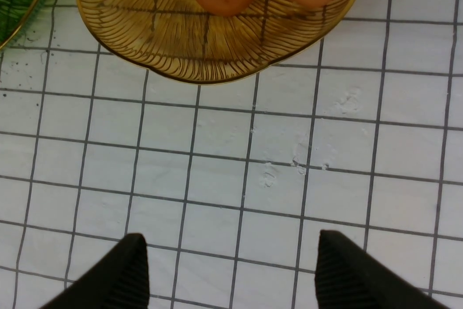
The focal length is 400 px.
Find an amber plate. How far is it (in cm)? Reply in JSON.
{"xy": [201, 48], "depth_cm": 33.6}
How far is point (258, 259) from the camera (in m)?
0.318
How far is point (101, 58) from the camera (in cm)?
35.8
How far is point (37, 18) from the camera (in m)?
0.372
